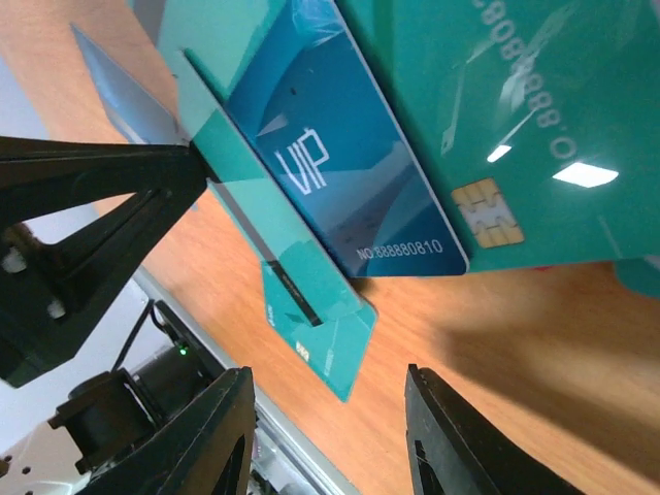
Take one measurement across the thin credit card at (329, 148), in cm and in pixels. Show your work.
True size ≈ 5.4 cm
Opposite edges: (268, 33), (396, 274)
Size in pixels = √((396 − 268)² + (274 − 33)²) = 273 px
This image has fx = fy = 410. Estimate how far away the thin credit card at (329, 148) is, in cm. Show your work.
Depth = focal length × true size / size in pixels = 410 × 5.4 / 273 = 8.1 cm
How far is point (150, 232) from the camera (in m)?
0.140
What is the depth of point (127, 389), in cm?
41.3
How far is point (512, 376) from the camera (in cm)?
8.0
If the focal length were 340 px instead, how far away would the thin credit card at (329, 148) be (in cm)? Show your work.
Depth = focal length × true size / size in pixels = 340 × 5.4 / 273 = 6.7 cm
